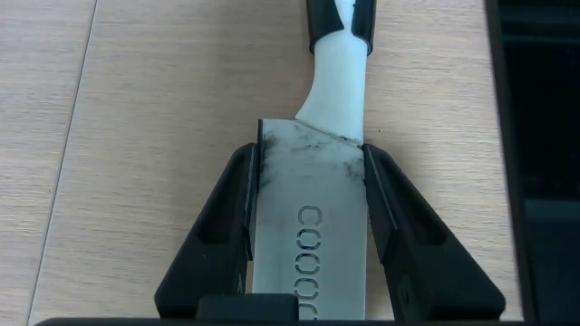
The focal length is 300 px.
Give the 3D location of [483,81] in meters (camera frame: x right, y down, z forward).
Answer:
(0.104, -0.043, 0.155)

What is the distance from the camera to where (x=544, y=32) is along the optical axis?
0.16 meters

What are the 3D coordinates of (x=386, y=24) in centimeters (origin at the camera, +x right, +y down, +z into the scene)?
(5.5, -7.7, 16.4)

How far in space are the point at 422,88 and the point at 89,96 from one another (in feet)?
0.58

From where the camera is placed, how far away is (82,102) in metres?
0.15

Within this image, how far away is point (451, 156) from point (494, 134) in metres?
0.03

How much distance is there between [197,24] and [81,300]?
14.9 cm

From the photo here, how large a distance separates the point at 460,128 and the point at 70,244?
19.7cm

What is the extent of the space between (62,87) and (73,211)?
0.07 m

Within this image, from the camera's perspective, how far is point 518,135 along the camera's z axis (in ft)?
0.49

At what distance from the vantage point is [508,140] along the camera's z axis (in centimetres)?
14.8

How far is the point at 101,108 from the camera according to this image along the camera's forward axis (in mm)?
153

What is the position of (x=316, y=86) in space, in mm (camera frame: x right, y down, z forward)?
(13, -35, 135)

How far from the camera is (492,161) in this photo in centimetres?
14.5

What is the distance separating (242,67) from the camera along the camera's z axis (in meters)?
0.16

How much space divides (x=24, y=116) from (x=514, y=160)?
250mm

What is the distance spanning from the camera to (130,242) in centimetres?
13.5

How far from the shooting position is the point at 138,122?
150 mm
